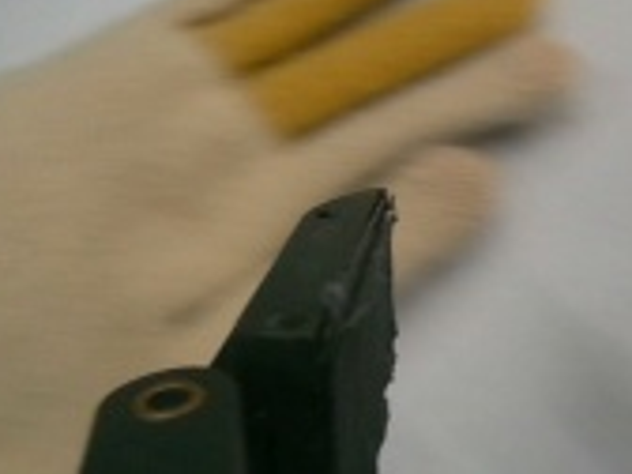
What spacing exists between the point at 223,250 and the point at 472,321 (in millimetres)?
47

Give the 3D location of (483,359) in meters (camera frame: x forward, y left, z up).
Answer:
(0.140, -0.029, -0.021)

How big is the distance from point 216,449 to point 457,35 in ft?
0.395

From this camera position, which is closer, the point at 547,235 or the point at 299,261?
the point at 299,261

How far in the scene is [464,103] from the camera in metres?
0.160

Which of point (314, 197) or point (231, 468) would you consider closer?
point (231, 468)

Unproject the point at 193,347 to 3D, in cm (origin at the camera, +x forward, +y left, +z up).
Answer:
(14.7, 2.0, -1.9)

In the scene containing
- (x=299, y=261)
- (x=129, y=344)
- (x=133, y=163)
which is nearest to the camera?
(x=299, y=261)

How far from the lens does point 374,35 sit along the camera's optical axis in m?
0.169

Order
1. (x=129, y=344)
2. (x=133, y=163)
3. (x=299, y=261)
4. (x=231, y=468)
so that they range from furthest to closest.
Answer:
(x=133, y=163) > (x=129, y=344) > (x=299, y=261) > (x=231, y=468)

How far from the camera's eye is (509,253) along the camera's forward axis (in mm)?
148

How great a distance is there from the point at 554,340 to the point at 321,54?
76 millimetres

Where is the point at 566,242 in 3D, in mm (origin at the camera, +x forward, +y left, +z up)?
(147, -46, -1)

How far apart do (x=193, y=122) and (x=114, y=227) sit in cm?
2.6

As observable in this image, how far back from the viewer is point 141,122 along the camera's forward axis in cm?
17.1

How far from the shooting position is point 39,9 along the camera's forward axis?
215 mm

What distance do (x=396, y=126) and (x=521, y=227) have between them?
0.106ft

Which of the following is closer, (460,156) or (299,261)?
(299,261)

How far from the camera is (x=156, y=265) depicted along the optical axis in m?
0.154

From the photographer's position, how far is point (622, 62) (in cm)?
16.4

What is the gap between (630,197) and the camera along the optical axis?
14.8 centimetres

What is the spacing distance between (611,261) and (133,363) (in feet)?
0.276

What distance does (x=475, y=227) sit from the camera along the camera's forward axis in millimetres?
151
